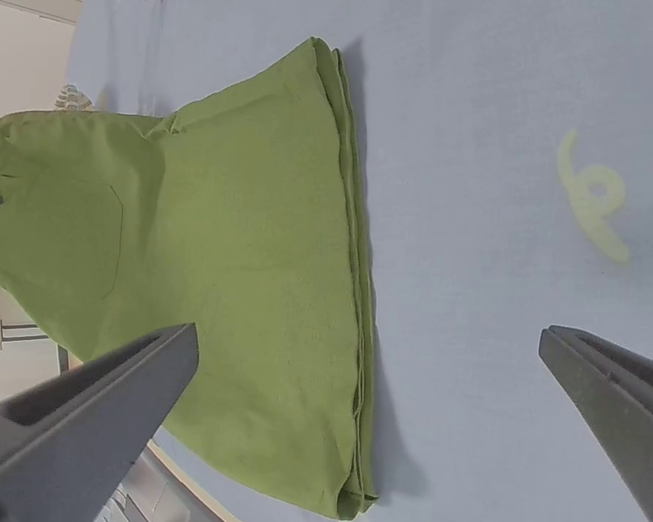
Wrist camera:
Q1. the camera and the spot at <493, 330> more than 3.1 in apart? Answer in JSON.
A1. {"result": true}

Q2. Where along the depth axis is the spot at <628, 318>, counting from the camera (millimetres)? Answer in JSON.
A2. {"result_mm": 117}

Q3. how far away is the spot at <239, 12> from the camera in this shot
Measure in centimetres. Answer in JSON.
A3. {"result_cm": 27.8}

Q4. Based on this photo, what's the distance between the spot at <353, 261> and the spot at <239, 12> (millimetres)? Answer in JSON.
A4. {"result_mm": 246}

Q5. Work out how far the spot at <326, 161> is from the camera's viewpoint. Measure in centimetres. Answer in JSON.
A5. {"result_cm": 20.5}

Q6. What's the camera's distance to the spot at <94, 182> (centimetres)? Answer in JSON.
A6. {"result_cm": 35.4}

